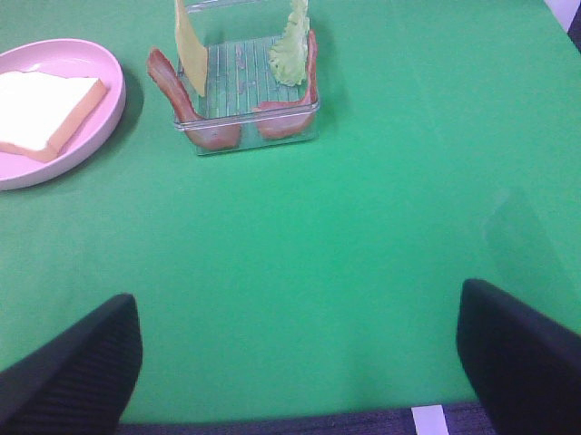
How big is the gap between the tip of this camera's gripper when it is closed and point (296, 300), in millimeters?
231

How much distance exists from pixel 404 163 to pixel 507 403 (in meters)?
0.324

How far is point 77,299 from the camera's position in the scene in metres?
0.368

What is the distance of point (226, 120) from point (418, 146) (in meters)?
0.176

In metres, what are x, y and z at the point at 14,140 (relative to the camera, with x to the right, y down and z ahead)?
(-0.263, -0.057, 0.436)

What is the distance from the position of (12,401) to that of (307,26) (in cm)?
43.8

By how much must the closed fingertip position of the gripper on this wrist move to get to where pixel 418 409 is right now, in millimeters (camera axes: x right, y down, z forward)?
(82, 104, 177)

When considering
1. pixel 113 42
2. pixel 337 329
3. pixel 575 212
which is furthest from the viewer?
pixel 113 42

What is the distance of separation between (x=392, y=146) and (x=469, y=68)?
13.0 cm

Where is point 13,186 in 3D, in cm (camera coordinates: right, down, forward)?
(-25.6, -1.3, 42.3)

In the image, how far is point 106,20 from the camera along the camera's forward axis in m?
0.588

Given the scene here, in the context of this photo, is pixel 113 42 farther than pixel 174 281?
Yes

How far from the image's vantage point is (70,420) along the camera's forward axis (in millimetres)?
86

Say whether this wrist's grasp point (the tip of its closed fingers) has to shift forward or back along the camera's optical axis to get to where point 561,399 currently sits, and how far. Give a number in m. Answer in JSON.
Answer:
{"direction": "back", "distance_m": 0.042}

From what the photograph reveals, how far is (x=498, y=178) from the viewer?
0.387 meters

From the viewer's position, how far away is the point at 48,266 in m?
0.388

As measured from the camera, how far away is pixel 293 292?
0.350 meters

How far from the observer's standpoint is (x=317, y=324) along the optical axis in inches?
13.15

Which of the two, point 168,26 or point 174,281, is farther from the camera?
point 168,26

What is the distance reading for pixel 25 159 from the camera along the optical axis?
1.485 ft

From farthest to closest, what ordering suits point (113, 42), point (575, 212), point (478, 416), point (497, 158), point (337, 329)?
point (113, 42) → point (497, 158) → point (575, 212) → point (337, 329) → point (478, 416)

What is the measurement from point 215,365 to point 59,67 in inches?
15.71

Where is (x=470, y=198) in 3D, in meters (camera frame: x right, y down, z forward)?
(0.149, -0.002, 0.379)

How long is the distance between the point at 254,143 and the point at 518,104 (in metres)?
0.252

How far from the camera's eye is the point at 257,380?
1.042 ft

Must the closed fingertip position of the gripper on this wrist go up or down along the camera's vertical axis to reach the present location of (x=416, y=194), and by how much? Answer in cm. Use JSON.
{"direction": "up", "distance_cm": 3.7}

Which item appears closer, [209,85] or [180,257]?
[180,257]
